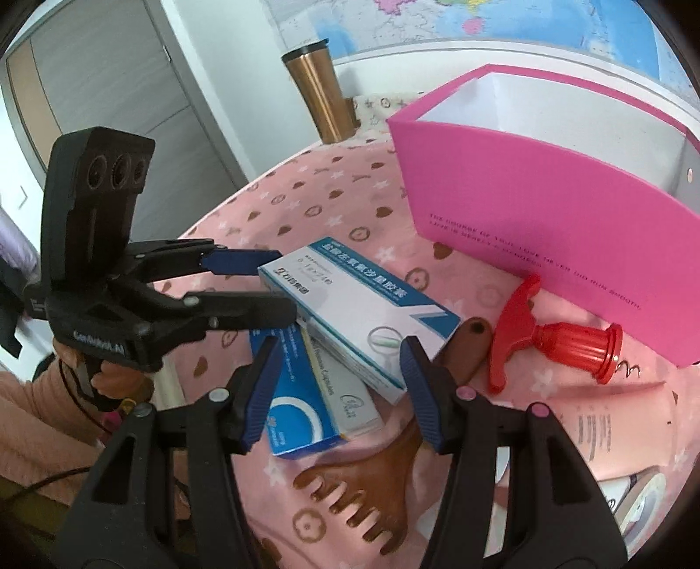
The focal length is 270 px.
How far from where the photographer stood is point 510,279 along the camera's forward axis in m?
0.167

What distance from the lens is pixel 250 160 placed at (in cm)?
129.4

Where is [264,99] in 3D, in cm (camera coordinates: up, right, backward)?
(63.7, -27.4, -80.0)

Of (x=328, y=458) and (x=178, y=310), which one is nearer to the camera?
(x=178, y=310)

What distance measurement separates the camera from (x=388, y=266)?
212 mm

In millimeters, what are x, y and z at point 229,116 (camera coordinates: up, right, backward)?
(788, -549, -1096)

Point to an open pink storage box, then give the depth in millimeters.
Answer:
(525, 210), 124 millimeters

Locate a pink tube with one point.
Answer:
[613,420]

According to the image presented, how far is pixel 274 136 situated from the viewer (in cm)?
95.8

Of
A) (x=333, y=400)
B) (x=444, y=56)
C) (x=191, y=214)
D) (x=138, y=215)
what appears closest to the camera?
(x=333, y=400)

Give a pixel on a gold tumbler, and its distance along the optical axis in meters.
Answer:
[320, 96], 0.389 meters

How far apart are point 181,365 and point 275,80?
83.8 centimetres

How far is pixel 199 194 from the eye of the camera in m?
1.228

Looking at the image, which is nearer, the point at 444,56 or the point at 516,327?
the point at 516,327

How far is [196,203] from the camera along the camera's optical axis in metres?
1.233

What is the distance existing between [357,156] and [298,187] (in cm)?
10.1

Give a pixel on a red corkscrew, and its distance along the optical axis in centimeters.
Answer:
(560,342), 10.8 centimeters

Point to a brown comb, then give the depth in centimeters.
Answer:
(372, 482), 10.5 centimeters

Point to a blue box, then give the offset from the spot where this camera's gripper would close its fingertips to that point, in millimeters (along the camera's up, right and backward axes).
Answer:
(298, 416), offset (-35, -22, 7)

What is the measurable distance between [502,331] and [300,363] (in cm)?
11.9

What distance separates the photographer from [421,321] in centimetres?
13.8

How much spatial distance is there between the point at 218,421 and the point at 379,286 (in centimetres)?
11.8

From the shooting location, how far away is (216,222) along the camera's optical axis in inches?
14.43
